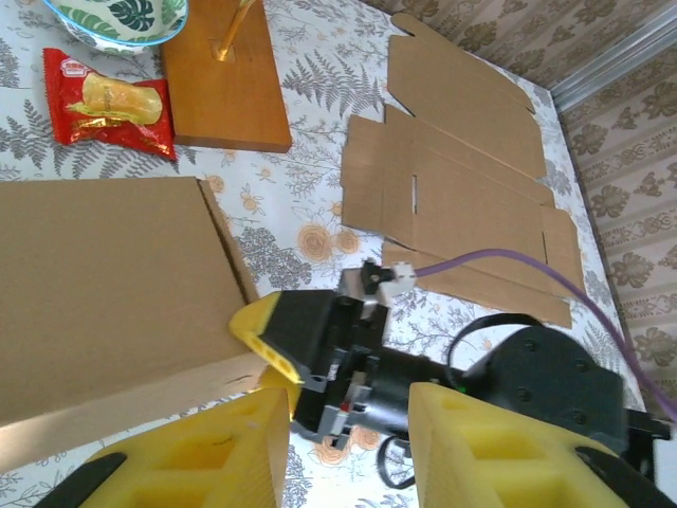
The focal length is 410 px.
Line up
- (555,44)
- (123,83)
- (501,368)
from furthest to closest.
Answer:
(555,44)
(123,83)
(501,368)

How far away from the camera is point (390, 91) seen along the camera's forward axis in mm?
580

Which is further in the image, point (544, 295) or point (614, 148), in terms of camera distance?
point (614, 148)

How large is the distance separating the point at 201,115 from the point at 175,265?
0.577ft

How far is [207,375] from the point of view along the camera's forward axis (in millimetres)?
262

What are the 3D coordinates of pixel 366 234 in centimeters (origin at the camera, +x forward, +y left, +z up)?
(47.7, -2.8, 2.3)

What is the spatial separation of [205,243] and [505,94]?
661 millimetres

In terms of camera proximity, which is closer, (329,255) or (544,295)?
(329,255)

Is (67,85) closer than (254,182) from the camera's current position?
Yes

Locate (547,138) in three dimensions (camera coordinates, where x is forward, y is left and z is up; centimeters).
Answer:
(79.4, -39.8, 22.6)

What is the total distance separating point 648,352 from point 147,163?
0.85 metres

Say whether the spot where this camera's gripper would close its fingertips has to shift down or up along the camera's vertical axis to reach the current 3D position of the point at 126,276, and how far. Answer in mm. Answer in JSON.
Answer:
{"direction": "up", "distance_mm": 20}

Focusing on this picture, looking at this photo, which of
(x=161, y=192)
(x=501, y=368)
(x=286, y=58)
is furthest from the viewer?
(x=286, y=58)

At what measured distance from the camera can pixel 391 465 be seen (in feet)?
1.32

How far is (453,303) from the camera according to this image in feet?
1.70

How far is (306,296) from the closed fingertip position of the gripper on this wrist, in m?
0.17

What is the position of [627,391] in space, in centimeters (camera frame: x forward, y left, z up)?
(67.1, -47.0, -22.4)

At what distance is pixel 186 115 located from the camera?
0.38 metres

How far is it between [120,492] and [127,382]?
0.19 meters

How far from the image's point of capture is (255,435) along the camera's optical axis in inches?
2.70

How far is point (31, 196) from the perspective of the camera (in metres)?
0.28

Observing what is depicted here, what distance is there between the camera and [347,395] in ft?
0.81

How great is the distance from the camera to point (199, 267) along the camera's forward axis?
29.2 cm

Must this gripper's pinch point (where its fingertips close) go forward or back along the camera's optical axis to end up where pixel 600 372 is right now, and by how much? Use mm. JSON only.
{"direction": "forward", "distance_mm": 111}

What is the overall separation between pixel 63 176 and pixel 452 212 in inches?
17.56

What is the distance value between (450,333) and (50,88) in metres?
0.46

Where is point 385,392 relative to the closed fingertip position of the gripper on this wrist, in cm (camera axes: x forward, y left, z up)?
(15.4, -2.4, -4.8)
